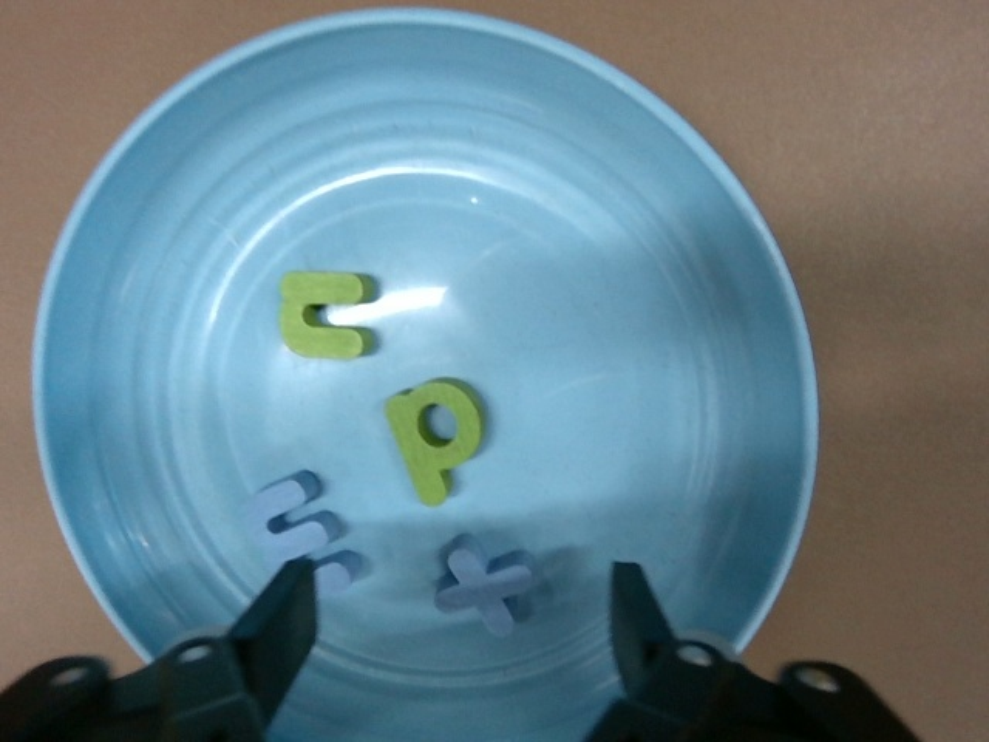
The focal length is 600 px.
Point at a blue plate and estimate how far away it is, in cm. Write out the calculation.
Pixel: (618, 309)
Edge pixels: (33, 375), (815, 375)
Apparent span = 815 - 33 = 782 px
Physical span ~ 19.6 cm
Depth = focal length * physical span / apparent span = 600 * 19.6 / 782 = 15.0 cm
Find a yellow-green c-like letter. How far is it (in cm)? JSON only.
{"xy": [299, 319], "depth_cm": 16.3}
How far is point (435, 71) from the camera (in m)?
0.143
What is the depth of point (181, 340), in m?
0.173
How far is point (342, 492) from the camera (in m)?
0.177
